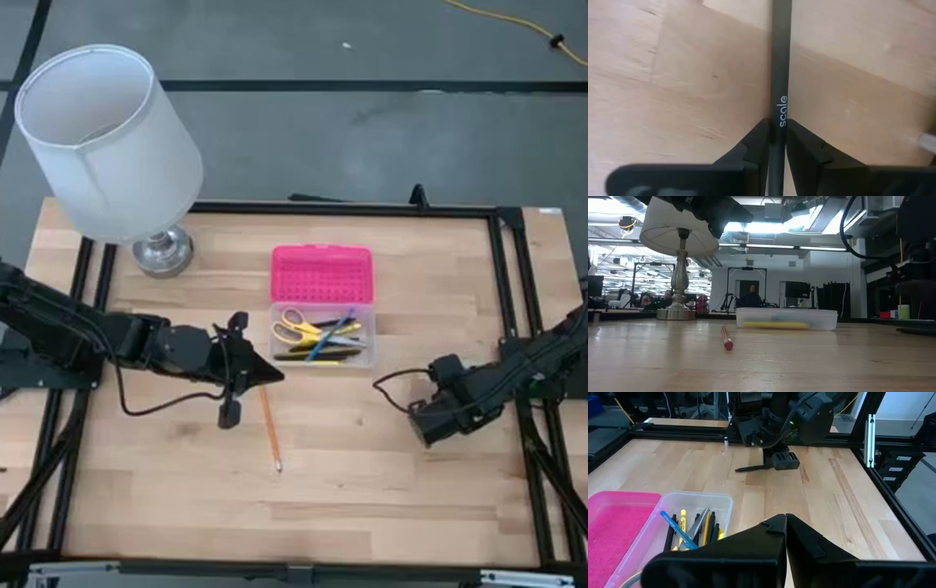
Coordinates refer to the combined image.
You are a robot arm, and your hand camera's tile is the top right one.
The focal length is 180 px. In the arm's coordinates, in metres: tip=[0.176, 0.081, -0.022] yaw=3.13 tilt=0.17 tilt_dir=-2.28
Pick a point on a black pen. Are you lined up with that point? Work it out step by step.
Black pen: pixel (779, 81)
Spot straight below the gripper: (779, 127)
Error right in the picture: about -0.002 m
Error up in the picture: about 0.031 m
Picture right, in the arm's axes = (cos(yaw), sin(yaw)) = (cos(3.13), sin(3.13)) = (-1.000, 0.012)
Picture up, in the arm's axes = (-sin(yaw), cos(yaw)) = (-0.012, -1.000)
Move = error right * picture right + error up * picture up = -0.002 * (-1.000, 0.012) + 0.031 * (-0.012, -1.000) = (0.002, -0.031) m
Target = tip + move = (0.176, 0.081) + (0.002, -0.031) = (0.178, 0.050) m
Length of the move = sqrt(0.002^2 + (-0.031)^2) = 0.031 m
Lined up (within 0.02 m)? 0.031 >= 0.02, so no
